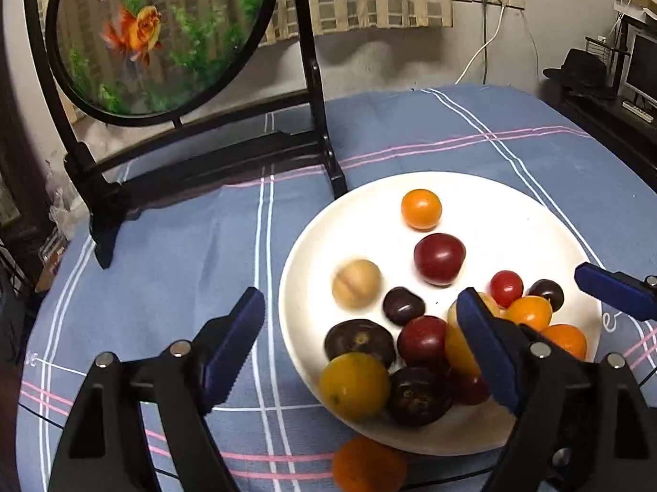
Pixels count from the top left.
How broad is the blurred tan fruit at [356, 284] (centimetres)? ~3.7 cm
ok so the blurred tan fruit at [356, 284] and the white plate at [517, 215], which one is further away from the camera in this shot The white plate
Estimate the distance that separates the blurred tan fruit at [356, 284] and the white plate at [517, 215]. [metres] ~0.174 m
